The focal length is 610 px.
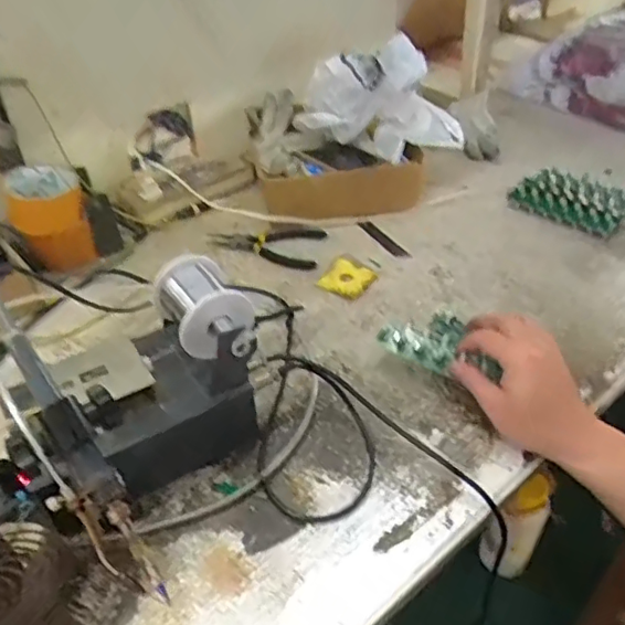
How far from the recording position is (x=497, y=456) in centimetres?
51.0

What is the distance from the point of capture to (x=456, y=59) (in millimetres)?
1044

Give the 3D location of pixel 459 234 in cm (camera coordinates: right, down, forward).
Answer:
(17.5, -9.3, 73.0)

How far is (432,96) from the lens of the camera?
38.26 inches

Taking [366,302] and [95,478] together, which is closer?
[95,478]

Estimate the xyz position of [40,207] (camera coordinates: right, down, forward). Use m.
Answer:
(-0.295, -0.114, 0.666)

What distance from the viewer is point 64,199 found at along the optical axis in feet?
2.21

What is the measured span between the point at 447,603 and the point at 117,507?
926mm

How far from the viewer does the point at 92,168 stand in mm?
801

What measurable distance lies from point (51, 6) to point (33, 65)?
0.273ft

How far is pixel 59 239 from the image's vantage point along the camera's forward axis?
692 millimetres

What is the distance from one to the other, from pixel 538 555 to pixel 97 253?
90.3cm

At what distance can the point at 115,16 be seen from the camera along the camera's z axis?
78.6 cm

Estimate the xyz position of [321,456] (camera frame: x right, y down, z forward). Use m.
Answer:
(0.008, 0.123, 0.525)

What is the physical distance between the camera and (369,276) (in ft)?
2.28

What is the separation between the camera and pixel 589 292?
0.65m

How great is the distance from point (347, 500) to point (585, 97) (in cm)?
75.8

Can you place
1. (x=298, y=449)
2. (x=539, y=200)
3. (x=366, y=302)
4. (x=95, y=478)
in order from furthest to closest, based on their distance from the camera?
1. (x=539, y=200)
2. (x=366, y=302)
3. (x=298, y=449)
4. (x=95, y=478)

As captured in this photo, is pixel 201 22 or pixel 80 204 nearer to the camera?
pixel 80 204

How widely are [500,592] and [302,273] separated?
75.0 centimetres

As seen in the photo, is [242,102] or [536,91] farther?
[536,91]

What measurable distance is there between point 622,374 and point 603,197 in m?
0.26

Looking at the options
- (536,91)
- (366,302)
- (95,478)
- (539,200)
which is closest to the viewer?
(95,478)
